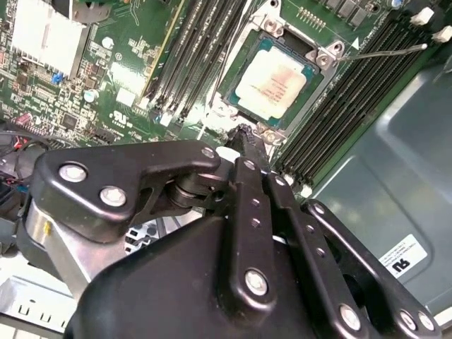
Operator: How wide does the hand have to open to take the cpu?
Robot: 1.8 inches
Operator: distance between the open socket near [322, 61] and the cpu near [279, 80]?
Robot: 1.3 inches
